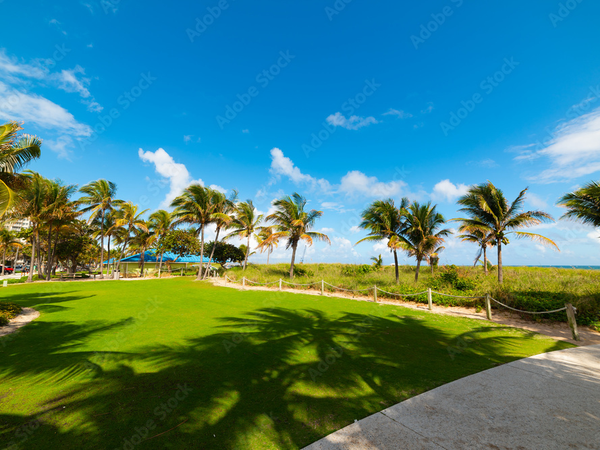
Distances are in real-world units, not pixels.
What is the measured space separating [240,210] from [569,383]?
2919cm

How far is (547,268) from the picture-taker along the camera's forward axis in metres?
26.9

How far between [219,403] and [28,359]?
4.34m

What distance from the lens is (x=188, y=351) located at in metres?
5.54

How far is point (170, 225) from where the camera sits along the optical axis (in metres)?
29.7

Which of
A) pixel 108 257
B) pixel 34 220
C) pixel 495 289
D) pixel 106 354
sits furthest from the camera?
pixel 108 257

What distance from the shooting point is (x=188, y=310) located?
10172mm

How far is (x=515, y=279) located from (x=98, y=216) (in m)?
39.2

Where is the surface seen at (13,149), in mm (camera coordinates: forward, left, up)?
(7697, 9016, 2356)

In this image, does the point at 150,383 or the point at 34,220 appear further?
the point at 34,220

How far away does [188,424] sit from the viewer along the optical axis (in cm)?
300

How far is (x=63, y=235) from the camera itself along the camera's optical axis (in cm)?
2964

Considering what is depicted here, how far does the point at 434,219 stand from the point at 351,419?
19.7m

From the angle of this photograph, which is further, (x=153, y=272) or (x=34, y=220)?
(x=153, y=272)

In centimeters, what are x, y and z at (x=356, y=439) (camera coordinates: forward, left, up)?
(282, -62, -239)

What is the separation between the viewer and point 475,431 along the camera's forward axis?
9.87 ft

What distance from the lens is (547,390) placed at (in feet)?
13.3

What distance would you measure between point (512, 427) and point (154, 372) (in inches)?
208

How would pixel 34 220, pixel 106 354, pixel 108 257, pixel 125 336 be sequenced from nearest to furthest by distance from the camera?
pixel 106 354 → pixel 125 336 → pixel 34 220 → pixel 108 257

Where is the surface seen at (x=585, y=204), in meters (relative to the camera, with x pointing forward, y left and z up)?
(14.25, -15.66, 1.12)

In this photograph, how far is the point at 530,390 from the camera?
4.06m

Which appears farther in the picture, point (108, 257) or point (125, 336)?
point (108, 257)

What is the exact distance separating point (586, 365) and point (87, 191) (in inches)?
1423
